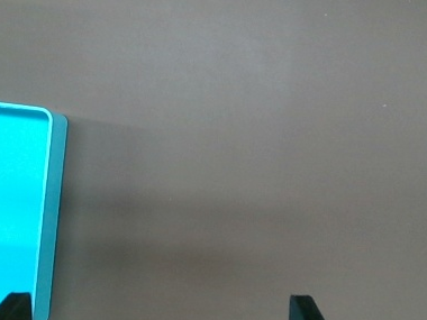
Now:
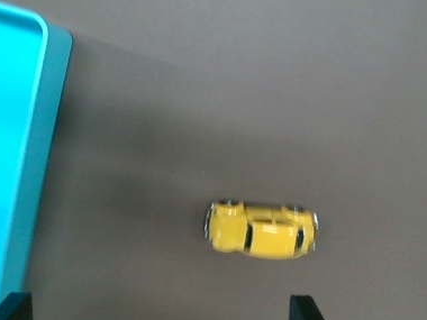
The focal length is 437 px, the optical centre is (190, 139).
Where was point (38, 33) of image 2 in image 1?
[45, 119]
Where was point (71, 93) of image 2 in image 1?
[71, 157]
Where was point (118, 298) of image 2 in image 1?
[123, 305]
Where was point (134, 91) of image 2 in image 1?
[114, 150]
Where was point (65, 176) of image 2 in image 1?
[74, 218]
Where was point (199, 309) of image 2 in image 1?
[185, 305]
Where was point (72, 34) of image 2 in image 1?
[67, 117]
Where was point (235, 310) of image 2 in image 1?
[212, 302]
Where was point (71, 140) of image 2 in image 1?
[75, 191]
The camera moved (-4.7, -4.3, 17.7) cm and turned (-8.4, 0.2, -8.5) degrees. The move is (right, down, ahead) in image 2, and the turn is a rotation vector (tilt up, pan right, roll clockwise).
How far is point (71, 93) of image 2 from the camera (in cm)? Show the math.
In image 1: (71, 157)
Lens distortion: small
Corrected for the turn = (71, 157) rotated by (8.4, -0.2, 8.5) degrees = (72, 75)
Parallax in y = 75 - 93 = -18 px
Pixels from centre = 75 - 139 = -64 px
Depth = (focal length × move down - pixels from centre × move ahead) / parallax = (437 × (-4.3) - (-64) × 17.7) / (-18) = (-1879.1 - (-1132.8)) / (-18) = -746.3 / (-18) = 41.5 cm
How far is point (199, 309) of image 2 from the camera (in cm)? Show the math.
In image 1: (185, 305)
Lens distortion: small
Corrected for the turn = (185, 305) rotated by (8.4, -0.2, 8.5) degrees = (165, 233)
Parallax in y = 233 - 309 = -76 px
Pixels from centre = 233 - 139 = 94 px
Depth = (focal length × move down - pixels from centre × move ahead) / parallax = (437 × (-4.3) - 94 × 17.7) / (-76) = (-1879.1 - 1663.8) / (-76) = -3542.9 / (-76) = 46.6 cm
